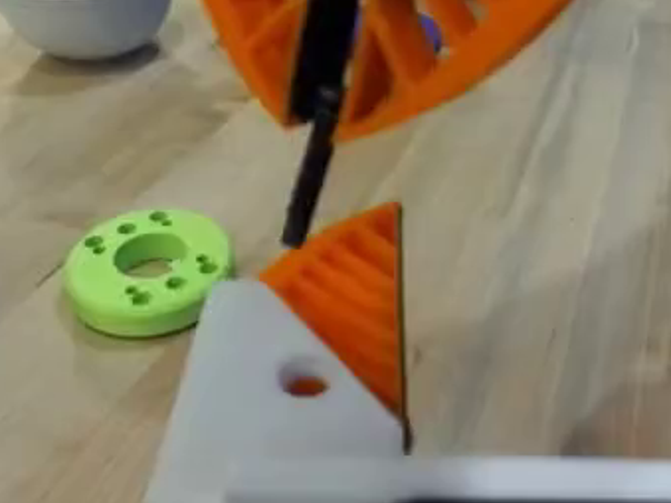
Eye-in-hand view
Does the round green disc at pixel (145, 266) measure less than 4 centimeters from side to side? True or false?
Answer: false
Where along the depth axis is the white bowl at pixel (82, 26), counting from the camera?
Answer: approximately 56.6 centimeters
